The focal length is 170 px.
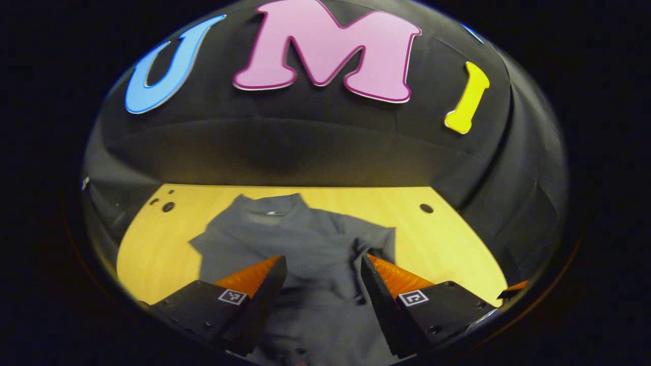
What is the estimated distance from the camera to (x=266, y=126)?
0.308 m

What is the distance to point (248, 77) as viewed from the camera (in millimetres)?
212

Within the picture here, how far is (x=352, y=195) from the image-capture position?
49.5cm

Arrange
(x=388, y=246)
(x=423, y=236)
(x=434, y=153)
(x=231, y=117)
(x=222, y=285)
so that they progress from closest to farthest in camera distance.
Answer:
(x=222, y=285) < (x=231, y=117) < (x=388, y=246) < (x=423, y=236) < (x=434, y=153)

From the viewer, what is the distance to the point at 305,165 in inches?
16.42

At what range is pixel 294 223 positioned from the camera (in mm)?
371

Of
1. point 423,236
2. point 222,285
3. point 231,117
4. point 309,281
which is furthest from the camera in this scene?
point 423,236

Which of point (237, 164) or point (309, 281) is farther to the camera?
point (237, 164)

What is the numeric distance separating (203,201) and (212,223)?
125 mm

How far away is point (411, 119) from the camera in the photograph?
12.83 inches

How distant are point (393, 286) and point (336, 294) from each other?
19.3 centimetres

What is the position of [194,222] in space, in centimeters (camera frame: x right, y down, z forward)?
(-34.0, 10.7, 31.5)

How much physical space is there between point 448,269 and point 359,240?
10.56 inches

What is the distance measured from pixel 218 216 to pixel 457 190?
897mm

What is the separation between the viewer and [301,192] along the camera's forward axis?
1.573ft

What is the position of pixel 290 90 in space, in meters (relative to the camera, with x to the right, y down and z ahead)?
(-0.066, -0.208, 0.254)

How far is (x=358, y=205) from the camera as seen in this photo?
46.0cm

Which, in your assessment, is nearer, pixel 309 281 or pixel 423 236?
pixel 309 281

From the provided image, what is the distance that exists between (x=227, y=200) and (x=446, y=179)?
0.790 m

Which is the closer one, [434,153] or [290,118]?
[290,118]

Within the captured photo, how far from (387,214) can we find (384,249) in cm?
15.0

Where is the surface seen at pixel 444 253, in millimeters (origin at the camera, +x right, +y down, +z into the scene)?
(321, 204, 316)

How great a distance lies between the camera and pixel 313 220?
1.266 feet
